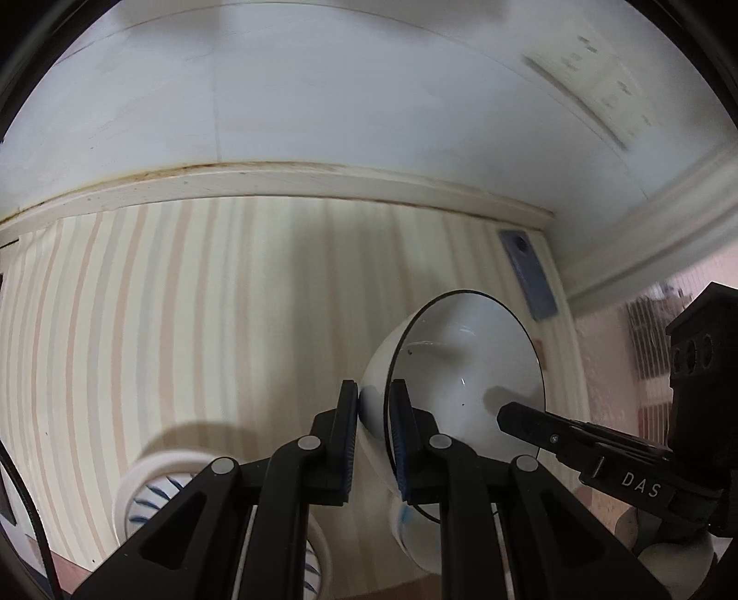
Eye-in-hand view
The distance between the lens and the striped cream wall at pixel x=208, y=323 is 254 millimetres.
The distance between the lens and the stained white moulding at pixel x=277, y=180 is 306 millimetres.
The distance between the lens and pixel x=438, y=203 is 398 millimetres.
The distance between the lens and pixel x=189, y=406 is 224 millimetres.
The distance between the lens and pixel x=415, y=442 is 79 millimetres.
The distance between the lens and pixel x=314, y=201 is 336 millimetres.
